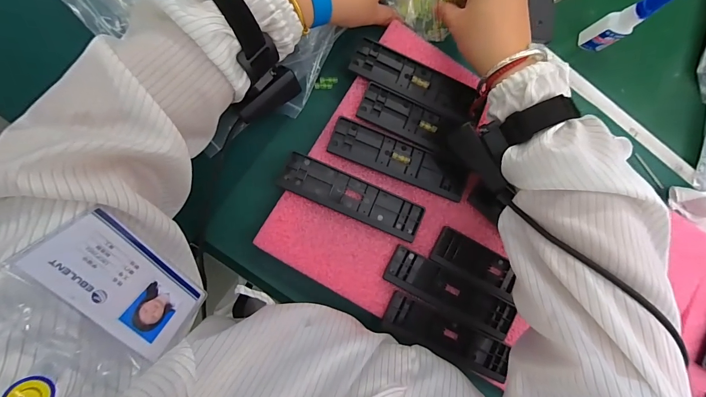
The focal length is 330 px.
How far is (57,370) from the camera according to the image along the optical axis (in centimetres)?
17.2

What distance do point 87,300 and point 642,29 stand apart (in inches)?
25.74

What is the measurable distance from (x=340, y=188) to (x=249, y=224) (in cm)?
11.4

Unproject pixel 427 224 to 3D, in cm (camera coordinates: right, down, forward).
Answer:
(8.4, 3.0, 37.6)

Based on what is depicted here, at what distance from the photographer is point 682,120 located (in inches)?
18.64

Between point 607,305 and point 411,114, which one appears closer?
point 607,305

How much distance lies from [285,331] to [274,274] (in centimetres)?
11.8

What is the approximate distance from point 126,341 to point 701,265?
61.8 centimetres

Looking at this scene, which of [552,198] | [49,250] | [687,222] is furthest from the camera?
[687,222]

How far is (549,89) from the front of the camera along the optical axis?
11.07 inches

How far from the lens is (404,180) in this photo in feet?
1.22

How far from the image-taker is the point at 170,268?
24.3 centimetres

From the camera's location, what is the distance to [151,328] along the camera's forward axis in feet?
0.70

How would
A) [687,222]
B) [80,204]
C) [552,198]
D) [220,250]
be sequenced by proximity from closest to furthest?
1. [80,204]
2. [552,198]
3. [220,250]
4. [687,222]

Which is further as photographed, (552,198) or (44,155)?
(552,198)

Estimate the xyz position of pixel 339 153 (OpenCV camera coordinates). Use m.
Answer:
(-0.015, -0.049, 0.360)

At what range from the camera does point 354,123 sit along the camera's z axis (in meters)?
0.36

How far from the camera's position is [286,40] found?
29.2 centimetres

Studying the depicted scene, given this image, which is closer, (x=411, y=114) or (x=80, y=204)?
(x=80, y=204)

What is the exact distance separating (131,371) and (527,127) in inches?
13.30

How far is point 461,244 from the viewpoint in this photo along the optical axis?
14.93 inches

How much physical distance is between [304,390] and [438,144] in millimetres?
275

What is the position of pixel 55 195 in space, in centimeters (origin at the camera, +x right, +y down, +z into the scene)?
(-17.9, -0.2, 20.0)
